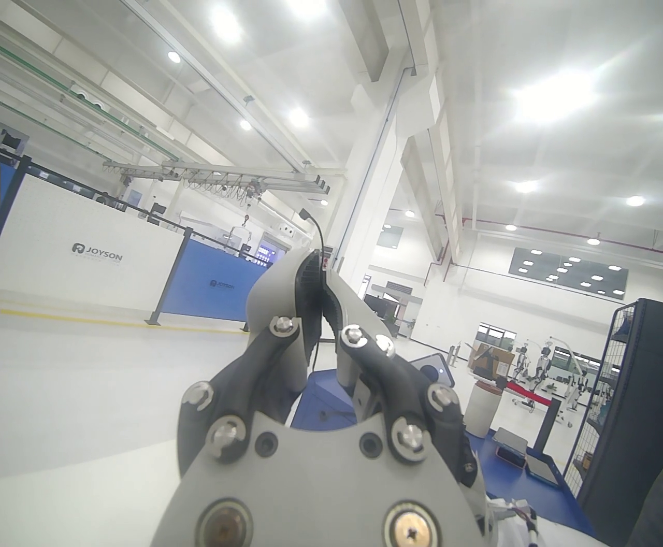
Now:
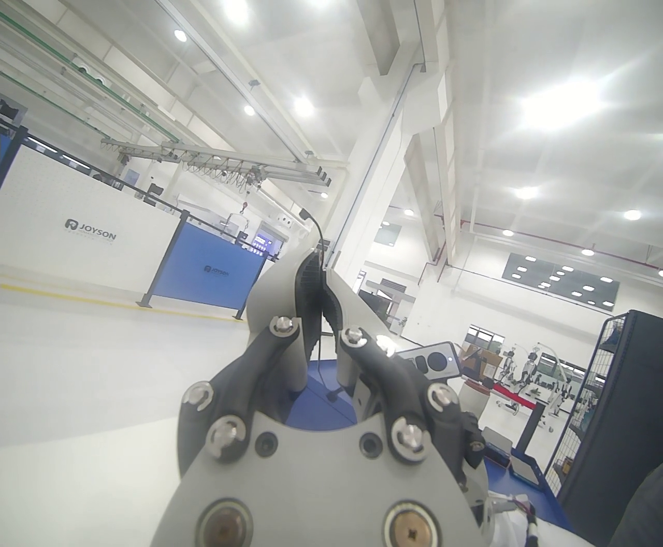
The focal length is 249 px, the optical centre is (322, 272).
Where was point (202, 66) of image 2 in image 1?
[197, 85]
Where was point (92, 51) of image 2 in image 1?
[90, 77]
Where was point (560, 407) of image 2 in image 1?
[577, 401]
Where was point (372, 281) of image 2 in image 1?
[377, 285]
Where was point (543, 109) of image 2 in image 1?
[536, 102]
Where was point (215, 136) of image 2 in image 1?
[214, 152]
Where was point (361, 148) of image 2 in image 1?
[358, 154]
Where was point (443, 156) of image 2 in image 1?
[440, 156]
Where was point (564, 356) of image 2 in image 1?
[578, 348]
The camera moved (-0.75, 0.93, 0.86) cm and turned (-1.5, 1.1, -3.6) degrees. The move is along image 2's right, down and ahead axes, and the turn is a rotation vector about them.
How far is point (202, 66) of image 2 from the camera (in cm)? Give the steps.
Same point in image 1: (197, 85)
Lens distortion: too large to triangulate
Estimated depth: about 418.4 cm
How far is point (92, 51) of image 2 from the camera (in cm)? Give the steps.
Same point in image 1: (90, 77)
Lens distortion: too large to triangulate
Estimated depth: about 371.2 cm
